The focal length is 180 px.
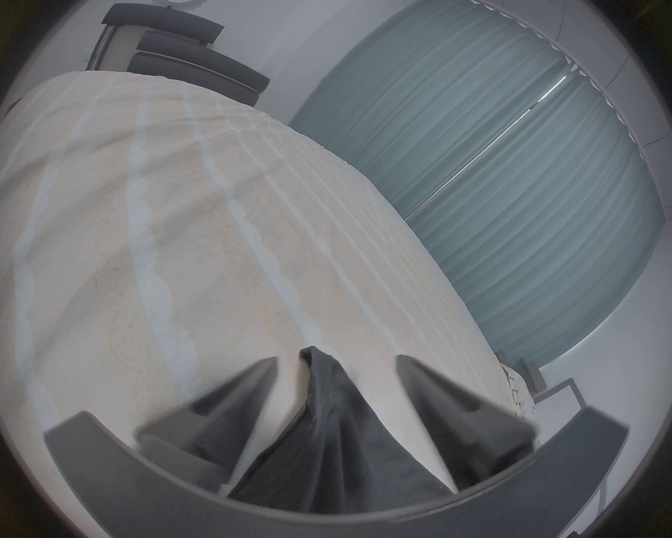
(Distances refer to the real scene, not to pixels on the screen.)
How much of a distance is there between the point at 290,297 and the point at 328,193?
271 millimetres

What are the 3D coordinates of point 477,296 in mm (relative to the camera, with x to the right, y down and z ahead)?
(1051, 196, 1131)

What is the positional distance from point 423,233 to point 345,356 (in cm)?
133.4

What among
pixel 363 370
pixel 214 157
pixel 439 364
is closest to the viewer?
pixel 363 370

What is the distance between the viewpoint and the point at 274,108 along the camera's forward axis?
142.6 cm

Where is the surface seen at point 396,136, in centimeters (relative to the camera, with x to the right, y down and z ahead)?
(47.4, -103.8, 118.9)

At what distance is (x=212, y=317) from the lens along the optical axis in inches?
3.34

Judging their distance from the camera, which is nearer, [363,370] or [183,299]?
[183,299]

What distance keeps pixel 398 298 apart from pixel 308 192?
8.54 inches

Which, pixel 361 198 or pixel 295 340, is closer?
pixel 295 340

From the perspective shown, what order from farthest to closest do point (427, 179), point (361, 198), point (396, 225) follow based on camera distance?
point (427, 179) > point (396, 225) > point (361, 198)

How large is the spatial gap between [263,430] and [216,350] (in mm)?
46

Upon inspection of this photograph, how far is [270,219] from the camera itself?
168mm

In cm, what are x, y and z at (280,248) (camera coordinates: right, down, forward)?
(-4.8, -1.8, 15.4)

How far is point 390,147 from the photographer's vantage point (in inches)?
48.53

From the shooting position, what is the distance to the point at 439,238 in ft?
3.94

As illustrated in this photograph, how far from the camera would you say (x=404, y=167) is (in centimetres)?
121.9

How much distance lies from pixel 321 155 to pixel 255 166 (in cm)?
44.8

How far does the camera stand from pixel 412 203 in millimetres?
1251

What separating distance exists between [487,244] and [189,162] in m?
1.50

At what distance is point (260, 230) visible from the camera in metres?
0.15

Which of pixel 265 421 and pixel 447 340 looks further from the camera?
pixel 447 340

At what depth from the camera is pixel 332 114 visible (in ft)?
4.61
